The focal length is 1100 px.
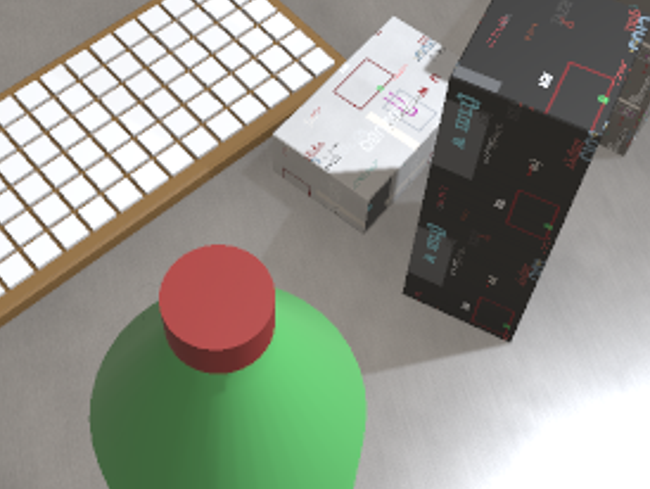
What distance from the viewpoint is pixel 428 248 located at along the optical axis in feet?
1.892

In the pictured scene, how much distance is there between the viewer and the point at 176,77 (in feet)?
2.242

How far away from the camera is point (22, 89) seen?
2.204 feet

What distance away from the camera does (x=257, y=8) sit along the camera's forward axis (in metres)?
0.710
